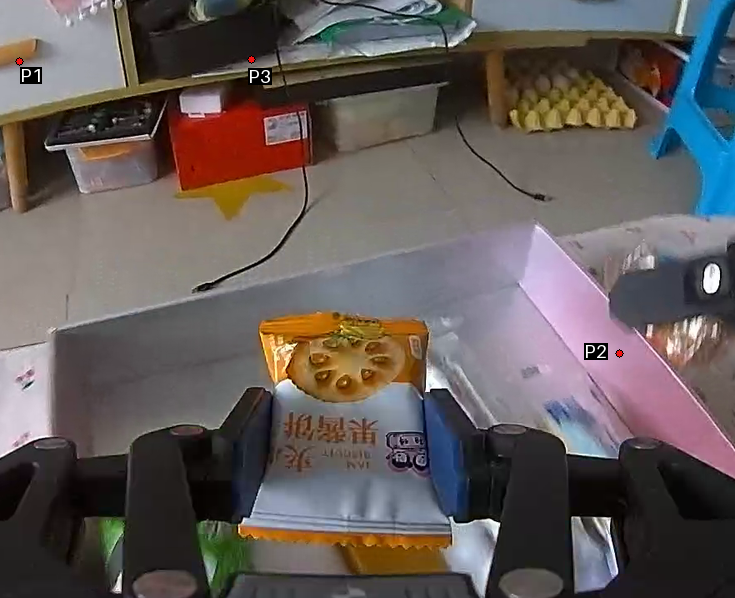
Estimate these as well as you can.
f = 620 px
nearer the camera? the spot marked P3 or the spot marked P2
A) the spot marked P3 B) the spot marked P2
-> B
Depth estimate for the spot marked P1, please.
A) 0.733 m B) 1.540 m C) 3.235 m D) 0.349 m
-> A
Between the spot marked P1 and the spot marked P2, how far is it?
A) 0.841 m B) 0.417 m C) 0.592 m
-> A
